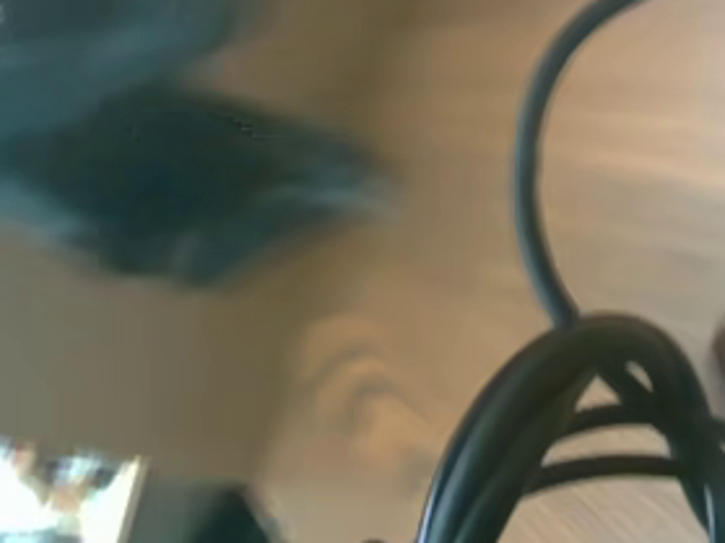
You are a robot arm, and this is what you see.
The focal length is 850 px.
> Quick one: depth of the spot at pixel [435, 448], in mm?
614 mm
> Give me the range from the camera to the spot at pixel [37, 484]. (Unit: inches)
77.7 in
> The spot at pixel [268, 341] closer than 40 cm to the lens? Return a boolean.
False
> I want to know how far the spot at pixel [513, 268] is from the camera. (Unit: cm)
57.0 cm
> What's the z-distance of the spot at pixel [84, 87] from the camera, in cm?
20.4 cm
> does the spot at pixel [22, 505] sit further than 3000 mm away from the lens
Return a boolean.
False
